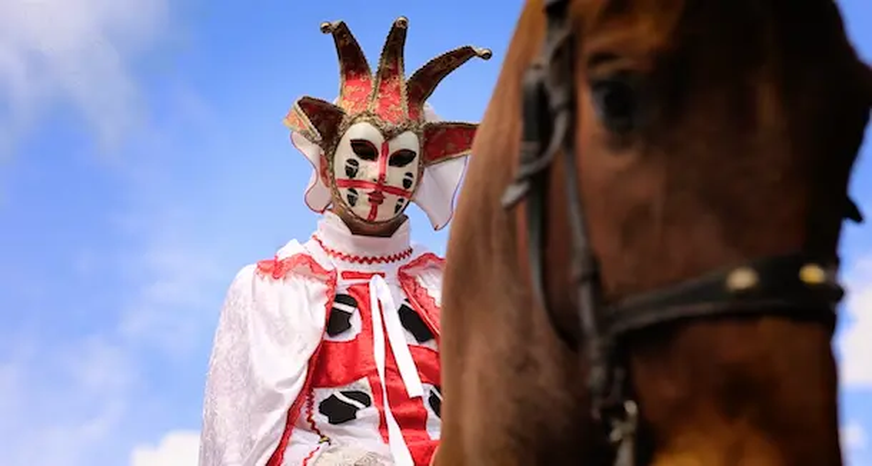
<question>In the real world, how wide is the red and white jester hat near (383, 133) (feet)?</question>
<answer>1.2 ft</answer>
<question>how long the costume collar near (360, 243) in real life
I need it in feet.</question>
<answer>0.6 ft</answer>
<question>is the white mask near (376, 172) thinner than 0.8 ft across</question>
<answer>Yes</answer>
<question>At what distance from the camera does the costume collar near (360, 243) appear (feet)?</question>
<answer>10.4 ft</answer>
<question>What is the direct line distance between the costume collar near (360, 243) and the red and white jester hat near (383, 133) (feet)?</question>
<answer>0.7 ft</answer>
